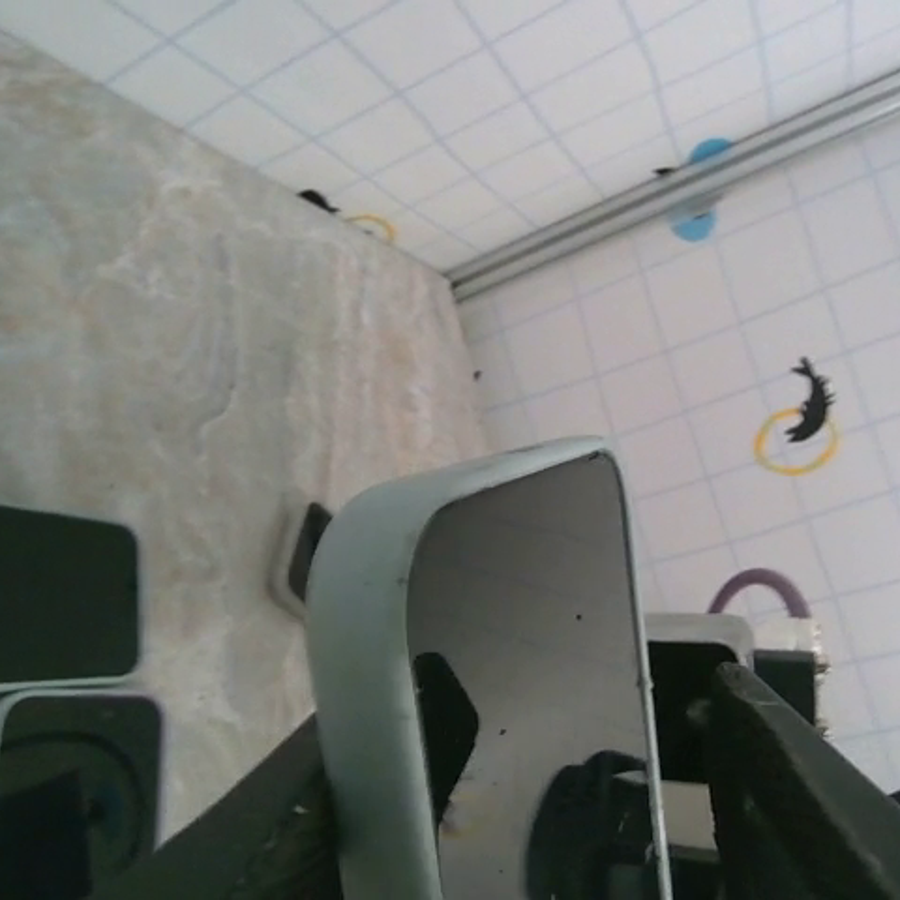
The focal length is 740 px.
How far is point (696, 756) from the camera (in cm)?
19.9
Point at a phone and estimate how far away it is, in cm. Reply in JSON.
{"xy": [42, 585], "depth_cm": 29.9}
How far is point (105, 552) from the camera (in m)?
0.33
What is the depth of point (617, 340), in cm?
81.1
